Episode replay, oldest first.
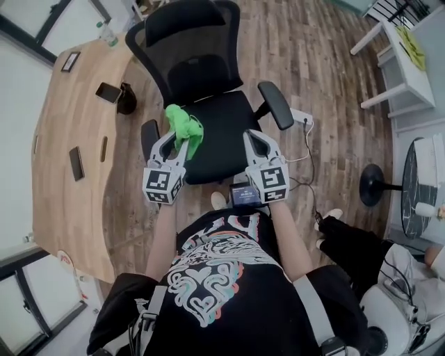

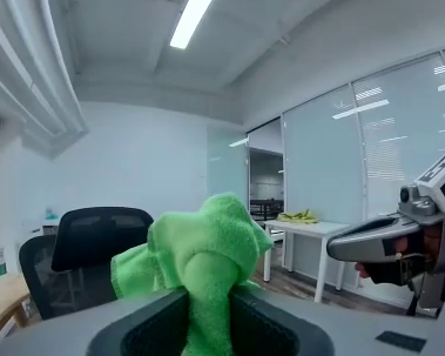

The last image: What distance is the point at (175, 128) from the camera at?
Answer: 9.4 feet
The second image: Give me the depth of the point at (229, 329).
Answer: 0.3 feet
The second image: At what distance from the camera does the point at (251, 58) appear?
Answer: 9.5 feet
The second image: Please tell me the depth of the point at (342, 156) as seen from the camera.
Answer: 6.1 feet
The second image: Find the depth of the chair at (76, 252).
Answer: 1.2 feet
